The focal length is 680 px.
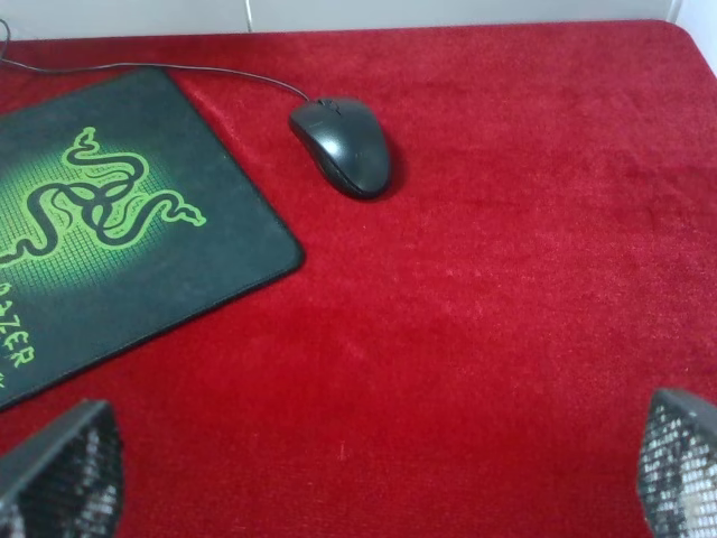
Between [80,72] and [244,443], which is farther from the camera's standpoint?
[80,72]

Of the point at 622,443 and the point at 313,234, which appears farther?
the point at 313,234

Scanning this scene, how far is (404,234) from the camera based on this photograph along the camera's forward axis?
0.485 meters

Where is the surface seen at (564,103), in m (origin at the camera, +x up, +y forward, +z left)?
(0.139, 0.577, -0.171)

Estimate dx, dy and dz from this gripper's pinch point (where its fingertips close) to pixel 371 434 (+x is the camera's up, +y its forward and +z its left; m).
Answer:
(-0.064, 0.269, -0.004)

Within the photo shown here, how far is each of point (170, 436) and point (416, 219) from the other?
22.4cm

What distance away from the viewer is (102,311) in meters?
0.444

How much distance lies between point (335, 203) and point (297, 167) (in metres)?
0.050

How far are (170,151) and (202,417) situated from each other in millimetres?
237

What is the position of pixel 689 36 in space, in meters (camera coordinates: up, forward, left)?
(0.216, 0.639, -0.305)

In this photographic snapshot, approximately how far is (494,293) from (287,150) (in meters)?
0.206

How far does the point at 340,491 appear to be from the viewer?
370mm

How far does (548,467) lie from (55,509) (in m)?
0.315

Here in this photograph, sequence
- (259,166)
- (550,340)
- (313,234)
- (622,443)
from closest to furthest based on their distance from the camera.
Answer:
(622,443), (550,340), (313,234), (259,166)

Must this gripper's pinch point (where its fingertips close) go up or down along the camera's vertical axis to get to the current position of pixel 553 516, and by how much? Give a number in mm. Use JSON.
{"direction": "down", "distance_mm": 99}

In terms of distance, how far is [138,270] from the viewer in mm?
465

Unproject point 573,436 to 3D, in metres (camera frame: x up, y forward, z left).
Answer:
(-0.094, 0.386, -0.119)

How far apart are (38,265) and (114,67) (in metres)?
0.233

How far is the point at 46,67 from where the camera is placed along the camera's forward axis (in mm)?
621

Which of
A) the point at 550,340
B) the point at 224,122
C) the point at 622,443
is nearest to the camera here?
the point at 622,443

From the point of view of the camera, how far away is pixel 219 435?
15.39 inches

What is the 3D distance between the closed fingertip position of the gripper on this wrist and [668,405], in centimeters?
4.9

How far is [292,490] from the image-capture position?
0.370 meters

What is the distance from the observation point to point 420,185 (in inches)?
20.35

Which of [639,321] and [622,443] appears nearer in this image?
[622,443]

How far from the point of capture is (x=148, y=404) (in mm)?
404

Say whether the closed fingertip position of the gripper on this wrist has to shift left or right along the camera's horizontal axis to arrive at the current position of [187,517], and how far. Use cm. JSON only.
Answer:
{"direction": "left", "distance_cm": 9.4}
